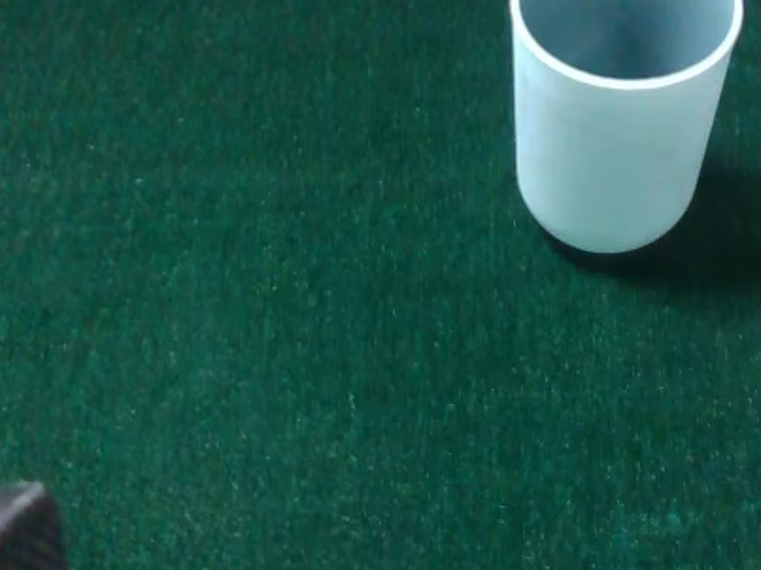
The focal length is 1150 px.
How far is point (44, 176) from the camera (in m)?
0.452
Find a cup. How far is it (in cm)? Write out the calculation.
Pixel: (625, 8)
Endpoints: (514, 86), (722, 86)
Apparent size = 722 - 514 = 208 px
Actual size ≈ 6.6 cm
Depth = focal length · actual size / apparent size = 1150 · 6.6 / 208 = 36.5 cm
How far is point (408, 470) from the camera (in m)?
0.384
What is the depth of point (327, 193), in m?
0.447
